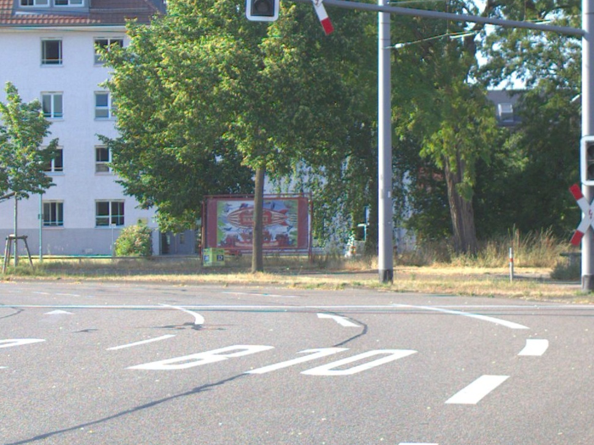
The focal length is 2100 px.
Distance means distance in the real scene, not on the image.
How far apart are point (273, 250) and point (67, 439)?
43.2 meters

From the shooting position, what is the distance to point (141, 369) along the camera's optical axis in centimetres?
2000

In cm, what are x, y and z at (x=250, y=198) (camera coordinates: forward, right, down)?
(6918, -154, -79)

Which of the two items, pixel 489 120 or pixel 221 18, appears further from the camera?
pixel 489 120

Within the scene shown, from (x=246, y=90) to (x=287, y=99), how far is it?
1778 millimetres

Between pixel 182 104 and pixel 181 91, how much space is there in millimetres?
378

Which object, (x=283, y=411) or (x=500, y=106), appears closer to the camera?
(x=283, y=411)

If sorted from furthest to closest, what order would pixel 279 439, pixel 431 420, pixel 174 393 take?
pixel 174 393 → pixel 431 420 → pixel 279 439

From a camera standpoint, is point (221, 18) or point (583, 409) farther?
point (221, 18)

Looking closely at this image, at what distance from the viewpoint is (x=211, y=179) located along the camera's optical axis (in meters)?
69.3

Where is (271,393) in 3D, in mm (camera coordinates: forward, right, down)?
(17604, -214, 1422)

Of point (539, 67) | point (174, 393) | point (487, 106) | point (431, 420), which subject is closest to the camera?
point (431, 420)

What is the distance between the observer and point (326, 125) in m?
54.1

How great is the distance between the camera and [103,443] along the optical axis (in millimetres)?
13687

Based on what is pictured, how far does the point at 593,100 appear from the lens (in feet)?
226

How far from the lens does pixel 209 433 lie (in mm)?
14368

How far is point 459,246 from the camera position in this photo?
6567 cm

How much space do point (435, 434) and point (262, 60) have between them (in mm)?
39659

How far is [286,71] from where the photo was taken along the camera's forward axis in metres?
53.0

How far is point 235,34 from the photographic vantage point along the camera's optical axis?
55.8 meters

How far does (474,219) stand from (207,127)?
11.0m

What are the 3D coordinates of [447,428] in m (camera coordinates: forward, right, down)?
(14.97, 1.07, 1.45)

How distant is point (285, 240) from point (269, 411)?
52700 millimetres
